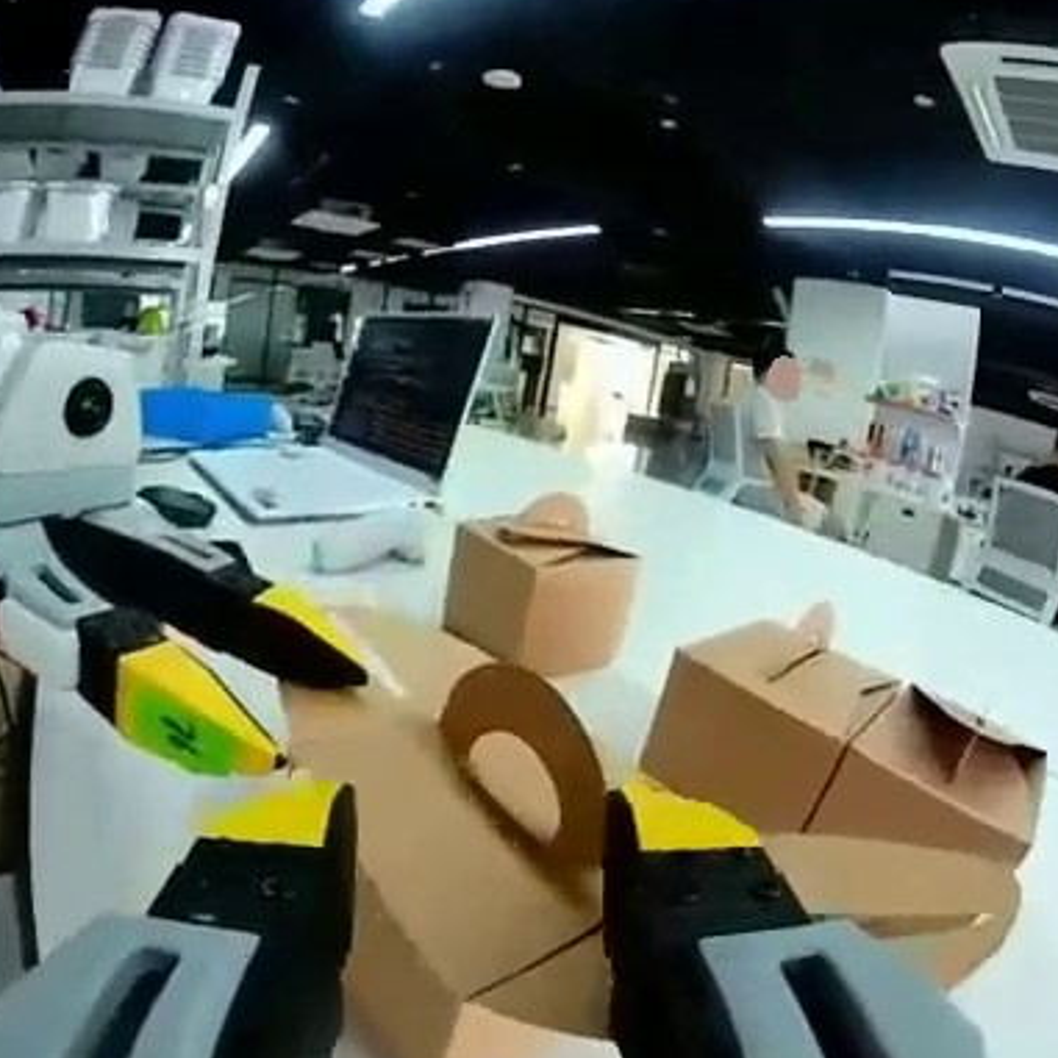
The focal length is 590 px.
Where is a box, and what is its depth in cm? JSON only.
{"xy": [540, 595], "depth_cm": 34.9}
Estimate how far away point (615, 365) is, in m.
5.337
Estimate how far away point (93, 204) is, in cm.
155.1
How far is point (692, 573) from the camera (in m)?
0.654
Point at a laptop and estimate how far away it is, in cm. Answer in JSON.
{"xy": [387, 445], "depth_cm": 82.8}
